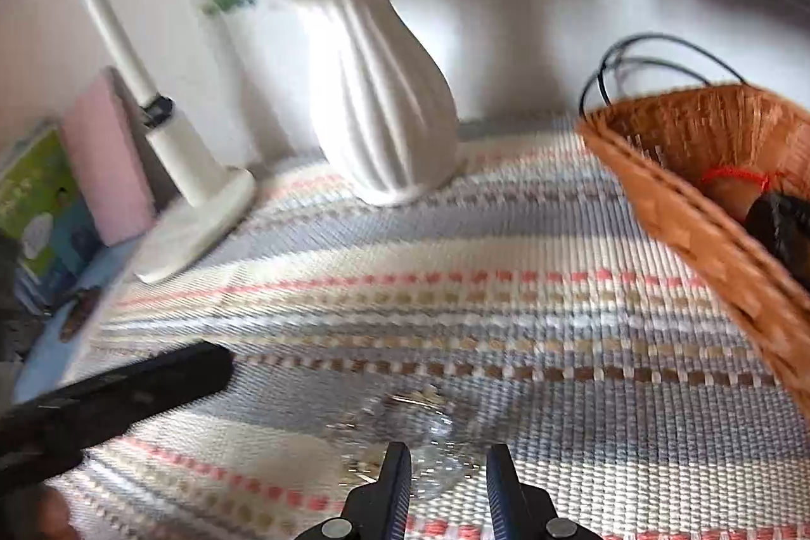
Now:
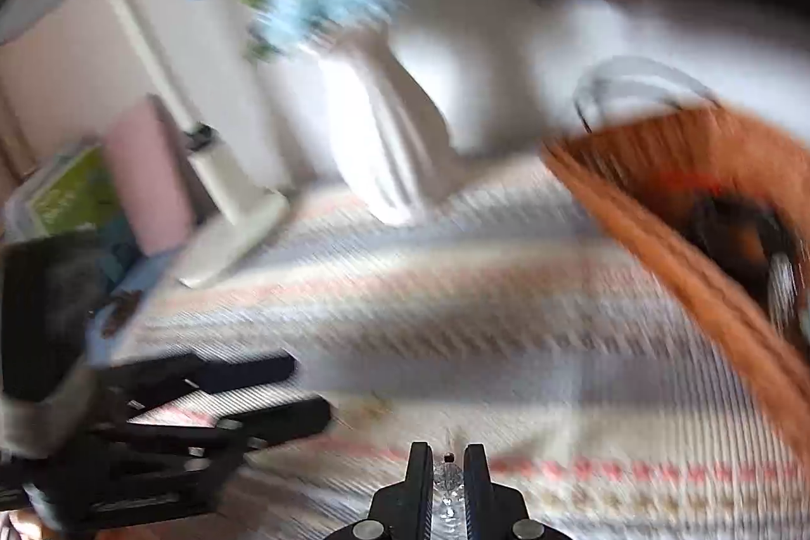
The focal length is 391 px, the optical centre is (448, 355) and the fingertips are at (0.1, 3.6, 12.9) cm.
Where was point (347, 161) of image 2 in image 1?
[327, 132]
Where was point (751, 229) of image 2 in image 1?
[808, 234]
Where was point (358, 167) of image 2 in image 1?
[341, 139]
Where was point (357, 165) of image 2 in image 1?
[339, 137]
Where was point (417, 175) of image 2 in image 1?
[412, 149]
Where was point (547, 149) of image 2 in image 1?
[583, 120]
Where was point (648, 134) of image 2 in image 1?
[692, 112]
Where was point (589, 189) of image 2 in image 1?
[638, 169]
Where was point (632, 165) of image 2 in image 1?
[673, 148]
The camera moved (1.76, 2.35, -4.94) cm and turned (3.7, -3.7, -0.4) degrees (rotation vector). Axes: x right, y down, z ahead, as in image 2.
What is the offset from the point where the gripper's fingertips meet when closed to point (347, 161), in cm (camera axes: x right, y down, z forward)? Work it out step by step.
Match in image 1: (327, 132)
Lens distortion: too large to triangulate
Estimated depth ≈ 27.1 cm
Right of the camera ≈ -7.9 cm
Down from the camera ≈ -15.2 cm
From the fingertips = (right, down, depth) − fingertips = (-7.9, -15.2, 27.1) − (0.1, 3.6, 12.9) = (-8.0, -18.8, 14.2) cm
Is that point where the fingertips would close? no
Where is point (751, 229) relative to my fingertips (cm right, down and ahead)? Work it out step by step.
Match in image 1: (808, 234)
Lens distortion: too large to triangulate
Estimated depth ≈ 15.8 cm
Right of the camera ≈ 16.6 cm
Down from the camera ≈ -6.9 cm
From the fingertips = (right, down, depth) − fingertips = (16.6, -6.9, 15.8) − (0.1, 3.6, 12.9) = (16.5, -10.5, 2.9) cm
Is that point where the fingertips would close? no
